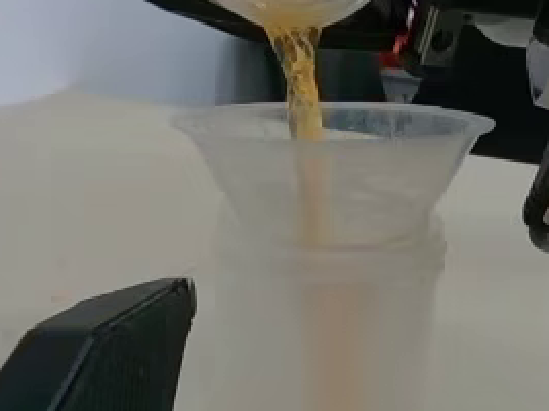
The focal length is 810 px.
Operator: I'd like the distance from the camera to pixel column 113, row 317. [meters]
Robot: 0.081 meters.
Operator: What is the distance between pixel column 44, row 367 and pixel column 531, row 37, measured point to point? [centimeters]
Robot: 13.8 centimeters.
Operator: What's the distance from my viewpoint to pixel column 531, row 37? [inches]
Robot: 6.9 inches.
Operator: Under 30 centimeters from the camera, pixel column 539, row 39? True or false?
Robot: True.
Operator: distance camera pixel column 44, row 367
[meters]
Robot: 0.073 meters.
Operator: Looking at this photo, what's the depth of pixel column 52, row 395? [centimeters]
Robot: 6.9 centimeters.
